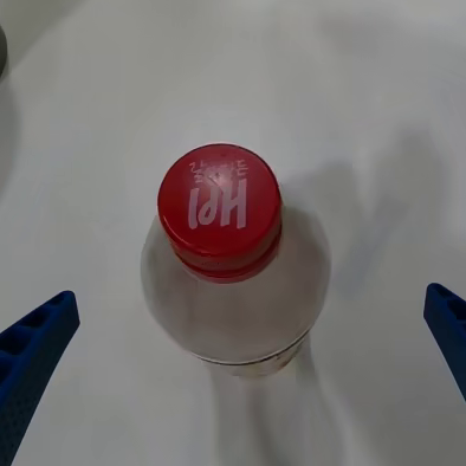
The red cap at (217, 211): how wide? Answer: The red cap at (217, 211): about 1.1 in.
Estimate how far from the lens the red cap at (217, 211) is. Answer: It's roughly 4.3 in from the lens.
